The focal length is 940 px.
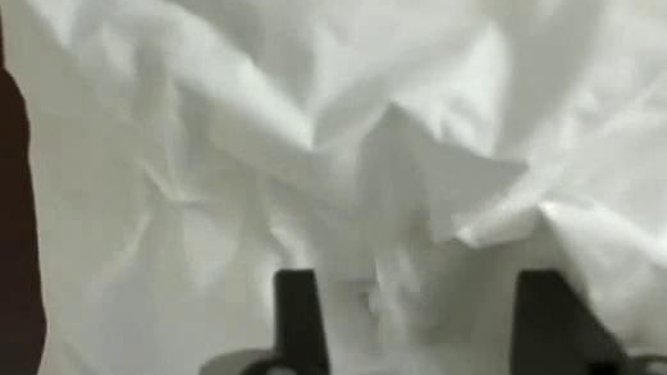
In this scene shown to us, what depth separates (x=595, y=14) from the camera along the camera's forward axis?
0.524 ft

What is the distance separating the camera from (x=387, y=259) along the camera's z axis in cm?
17.0

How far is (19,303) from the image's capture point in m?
0.375

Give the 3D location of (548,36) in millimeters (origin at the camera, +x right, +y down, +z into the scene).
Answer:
(35, -25, 161)

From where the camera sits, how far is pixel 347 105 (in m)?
0.160

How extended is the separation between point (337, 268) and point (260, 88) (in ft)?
0.120

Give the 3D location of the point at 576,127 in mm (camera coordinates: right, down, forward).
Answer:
(39, -10, 157)

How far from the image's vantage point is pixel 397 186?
16.3cm

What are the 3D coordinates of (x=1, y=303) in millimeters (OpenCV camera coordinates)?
(-138, 48, 378)

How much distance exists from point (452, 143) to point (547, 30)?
25 millimetres

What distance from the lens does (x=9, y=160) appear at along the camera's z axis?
1.078ft

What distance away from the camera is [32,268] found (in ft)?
1.182

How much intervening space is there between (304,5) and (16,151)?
197 millimetres

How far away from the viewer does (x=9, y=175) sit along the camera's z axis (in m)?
0.334

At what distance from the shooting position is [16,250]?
35.6 centimetres

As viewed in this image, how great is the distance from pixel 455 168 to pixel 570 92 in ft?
0.072
